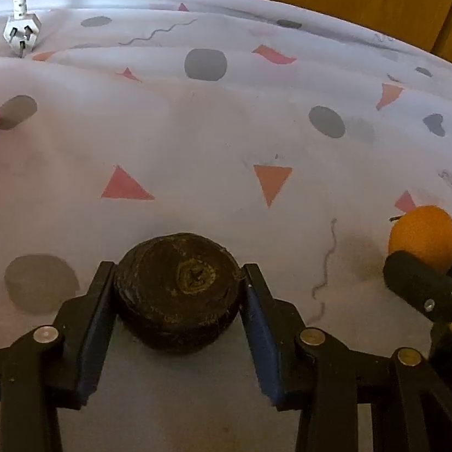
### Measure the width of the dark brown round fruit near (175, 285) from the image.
0.039 m

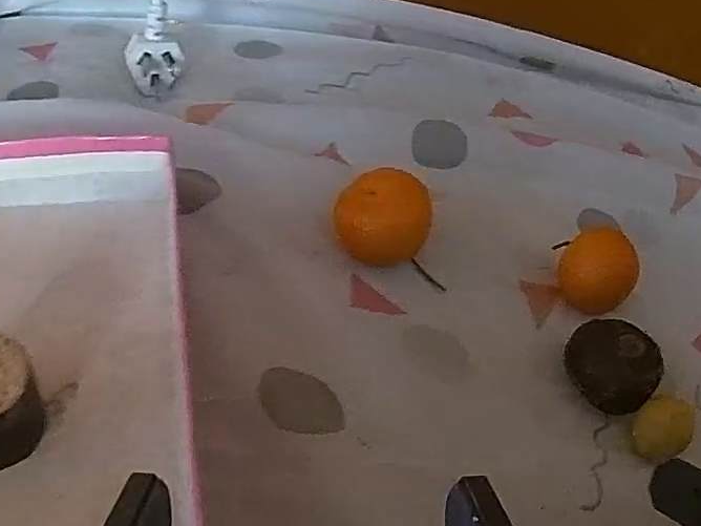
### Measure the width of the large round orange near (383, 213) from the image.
0.040 m

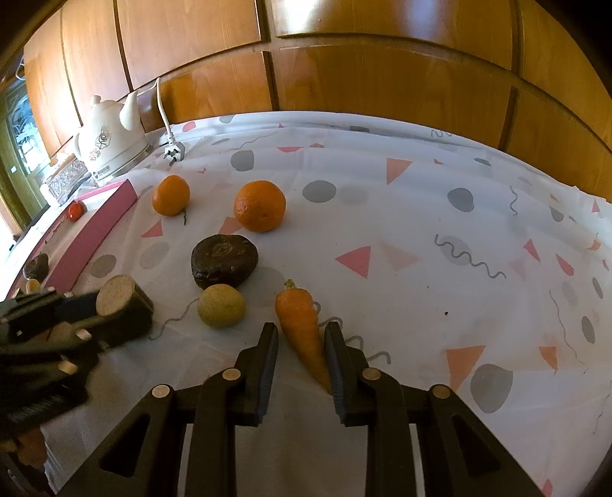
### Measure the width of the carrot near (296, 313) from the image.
0.015 m

